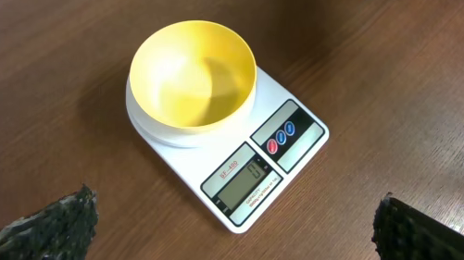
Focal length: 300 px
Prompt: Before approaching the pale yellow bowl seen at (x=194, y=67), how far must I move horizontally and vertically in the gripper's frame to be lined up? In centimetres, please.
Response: 5.1 centimetres left; 3.8 centimetres down

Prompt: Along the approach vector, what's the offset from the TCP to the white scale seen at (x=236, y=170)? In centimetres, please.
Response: 17.7 centimetres

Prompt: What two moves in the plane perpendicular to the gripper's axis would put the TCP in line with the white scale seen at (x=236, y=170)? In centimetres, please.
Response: 0.3 centimetres left; 12.4 centimetres down

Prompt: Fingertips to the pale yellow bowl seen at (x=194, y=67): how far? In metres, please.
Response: 0.257 metres

